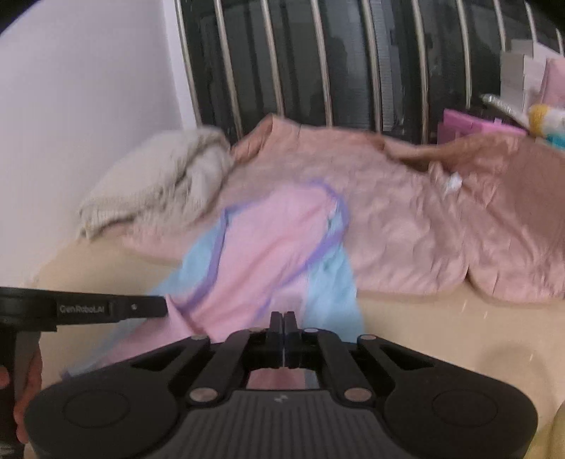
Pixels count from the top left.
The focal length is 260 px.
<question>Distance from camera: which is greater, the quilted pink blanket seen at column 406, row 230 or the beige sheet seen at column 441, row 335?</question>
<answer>the quilted pink blanket</answer>
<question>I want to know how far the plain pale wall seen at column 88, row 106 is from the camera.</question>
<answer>around 441 millimeters</answer>
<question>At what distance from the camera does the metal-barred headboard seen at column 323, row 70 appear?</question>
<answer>around 548 millimeters</answer>
